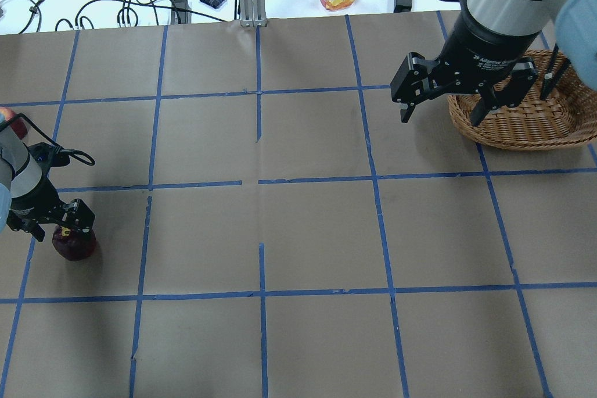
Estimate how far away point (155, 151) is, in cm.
93.6
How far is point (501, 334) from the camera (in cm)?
73.8
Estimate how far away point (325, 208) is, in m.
0.851
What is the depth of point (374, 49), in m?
1.016
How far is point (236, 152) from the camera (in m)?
0.916
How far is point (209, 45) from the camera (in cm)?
105.1
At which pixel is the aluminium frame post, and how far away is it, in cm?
(252, 12), 102.7 cm
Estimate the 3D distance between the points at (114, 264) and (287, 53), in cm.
65.5
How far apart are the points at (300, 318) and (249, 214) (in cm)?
23.3
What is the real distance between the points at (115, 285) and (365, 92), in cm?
70.3
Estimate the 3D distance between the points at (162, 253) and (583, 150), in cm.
92.2
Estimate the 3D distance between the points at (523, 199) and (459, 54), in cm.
56.4
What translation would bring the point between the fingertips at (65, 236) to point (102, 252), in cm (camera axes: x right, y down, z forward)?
5.2, 4.0, 5.3
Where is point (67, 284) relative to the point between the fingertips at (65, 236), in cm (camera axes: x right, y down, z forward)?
-0.8, 9.9, 2.6
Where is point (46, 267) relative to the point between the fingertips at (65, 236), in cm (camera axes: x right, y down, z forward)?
-6.1, 7.0, 4.7
